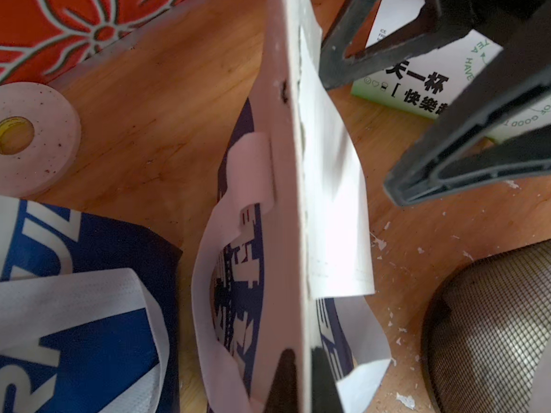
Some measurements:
**Would the tape roll sit on the left once the photo is rotated through 180 degrees?**
No

**Pushing the tape roll leftward: does that bring it nearer the image centre?**
No

